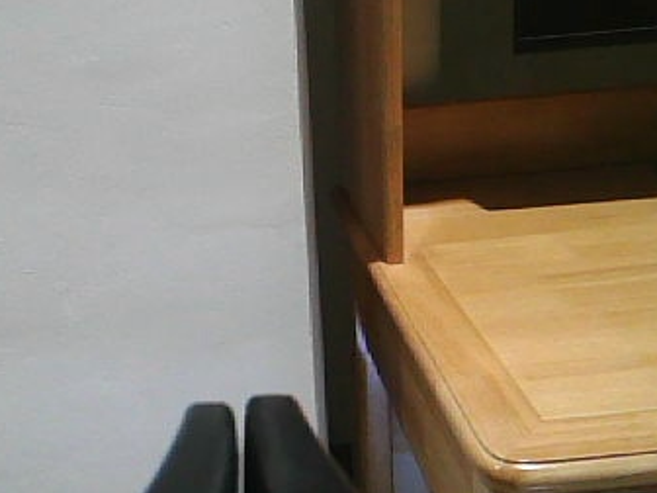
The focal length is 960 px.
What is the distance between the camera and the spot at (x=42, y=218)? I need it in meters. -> Approximately 0.766 m.
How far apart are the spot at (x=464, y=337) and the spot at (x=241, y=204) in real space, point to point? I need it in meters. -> Approximately 0.215 m.
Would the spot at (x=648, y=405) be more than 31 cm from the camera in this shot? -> Yep.
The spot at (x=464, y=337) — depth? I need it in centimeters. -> Approximately 68.6 cm.
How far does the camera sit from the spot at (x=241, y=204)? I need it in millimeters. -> Approximately 786 mm.
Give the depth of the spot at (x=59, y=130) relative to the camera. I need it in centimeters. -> Approximately 74.4 cm.
